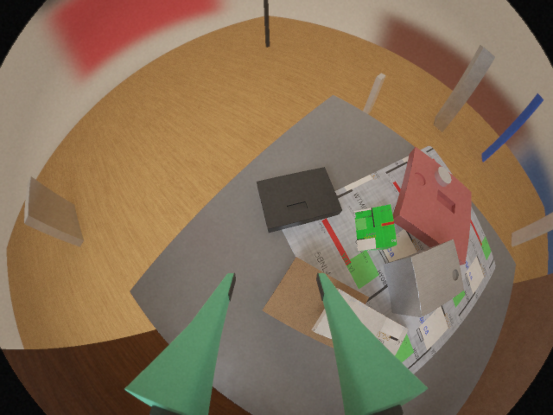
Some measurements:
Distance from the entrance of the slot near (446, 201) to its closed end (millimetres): 11 mm
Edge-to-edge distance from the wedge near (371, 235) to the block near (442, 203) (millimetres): 16 mm
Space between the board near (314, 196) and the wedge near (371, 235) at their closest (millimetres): 25 mm
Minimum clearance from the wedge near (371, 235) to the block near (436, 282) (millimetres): 20 mm
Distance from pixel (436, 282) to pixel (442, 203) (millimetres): 176 mm
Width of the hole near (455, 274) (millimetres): 16 mm
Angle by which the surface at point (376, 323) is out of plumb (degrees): 69 degrees
